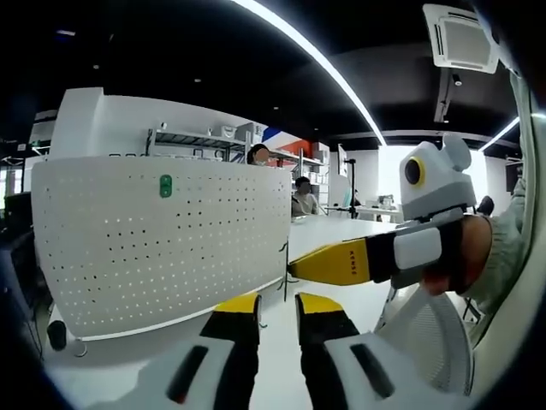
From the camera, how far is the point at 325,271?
0.321ft

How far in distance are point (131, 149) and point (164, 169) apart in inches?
100.86

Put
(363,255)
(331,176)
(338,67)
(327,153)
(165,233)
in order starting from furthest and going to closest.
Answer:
(331,176), (327,153), (338,67), (165,233), (363,255)

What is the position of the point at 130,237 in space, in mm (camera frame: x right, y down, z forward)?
(-266, 58, 256)

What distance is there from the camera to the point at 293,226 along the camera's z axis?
150.8 centimetres

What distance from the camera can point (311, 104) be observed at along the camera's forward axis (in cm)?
316.6

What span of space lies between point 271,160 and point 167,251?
3988 mm

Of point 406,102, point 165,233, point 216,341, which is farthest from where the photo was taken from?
point 406,102

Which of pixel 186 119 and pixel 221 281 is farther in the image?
pixel 186 119

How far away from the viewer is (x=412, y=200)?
12.8 centimetres

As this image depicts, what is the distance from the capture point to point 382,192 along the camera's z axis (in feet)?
15.293

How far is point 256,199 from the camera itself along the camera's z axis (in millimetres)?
487

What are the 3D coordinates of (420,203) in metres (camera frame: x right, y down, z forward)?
(0.127, -0.002, 0.118)

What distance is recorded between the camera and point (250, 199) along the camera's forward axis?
18.55 inches

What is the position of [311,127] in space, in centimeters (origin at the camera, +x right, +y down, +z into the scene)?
(100.5, -201.1, 435.3)

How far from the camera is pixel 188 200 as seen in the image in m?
0.348

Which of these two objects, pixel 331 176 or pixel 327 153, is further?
pixel 331 176

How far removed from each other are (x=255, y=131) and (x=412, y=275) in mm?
3259

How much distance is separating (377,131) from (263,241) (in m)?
4.394

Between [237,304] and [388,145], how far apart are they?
235.80 inches

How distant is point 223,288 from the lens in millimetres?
422

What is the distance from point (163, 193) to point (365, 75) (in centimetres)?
308.0
